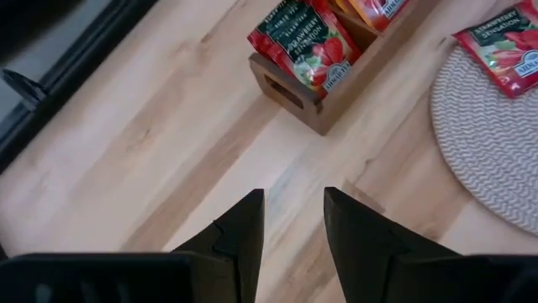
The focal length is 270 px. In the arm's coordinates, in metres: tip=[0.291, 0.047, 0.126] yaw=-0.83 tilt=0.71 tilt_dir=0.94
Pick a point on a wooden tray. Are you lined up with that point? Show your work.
Wooden tray: pixel (315, 104)
Where the gripper would land if it went straight down: (310, 227)
Gap right in the picture ≈ 0.011 m
Gap up in the picture ≈ 0.080 m
Picture right, in the arm's axes = (cos(yaw), sin(yaw)) = (cos(-0.83), sin(-0.83)) = (0.675, -0.738)
Picture up, in the arm's axes = (-sin(yaw), cos(yaw)) = (0.738, 0.675)
Move = gap right × picture right + gap up × picture up = 0.011 × (0.675, -0.738) + 0.080 × (0.738, 0.675) = (0.066, 0.046) m
Target = tip + move = (0.291, 0.047) + (0.066, 0.046) = (0.357, 0.093) m
Distance to move = √(0.066² + 0.046²) = 0.080 m
Lined up (within 0.02 m)? 0.080 ≥ 0.02, so no
